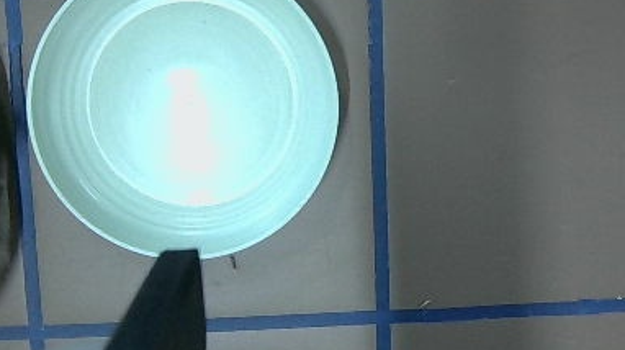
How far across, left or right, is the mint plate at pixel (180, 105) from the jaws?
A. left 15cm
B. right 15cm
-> A
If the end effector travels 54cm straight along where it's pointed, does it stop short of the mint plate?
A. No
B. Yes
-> A
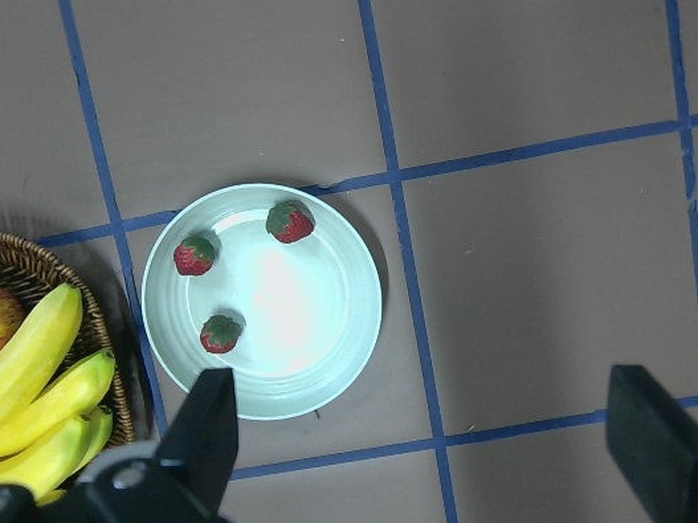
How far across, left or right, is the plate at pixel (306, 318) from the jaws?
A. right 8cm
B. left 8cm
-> B
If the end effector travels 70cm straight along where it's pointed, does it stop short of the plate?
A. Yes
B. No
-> B
